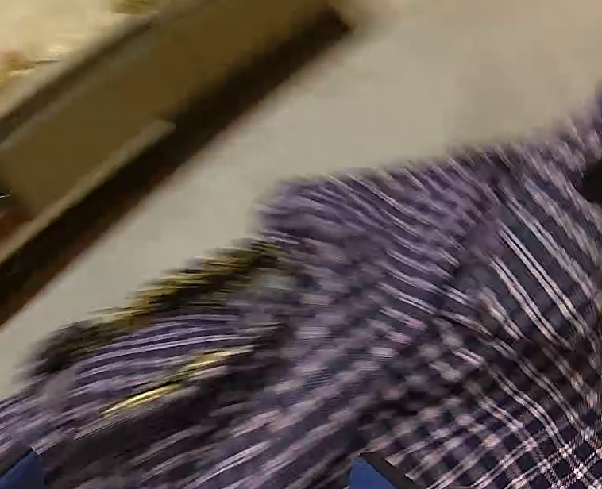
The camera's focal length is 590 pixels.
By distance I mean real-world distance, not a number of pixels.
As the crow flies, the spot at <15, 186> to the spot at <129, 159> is 30 centimeters.
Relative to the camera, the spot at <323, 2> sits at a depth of 173 centimeters.
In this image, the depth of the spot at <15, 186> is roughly 131 centimeters.
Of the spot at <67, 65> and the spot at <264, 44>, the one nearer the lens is the spot at <67, 65>.
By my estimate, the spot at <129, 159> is 148 centimeters from the camera.
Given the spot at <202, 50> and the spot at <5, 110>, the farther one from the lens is the spot at <202, 50>.
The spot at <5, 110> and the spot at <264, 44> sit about 74 centimeters from each other.
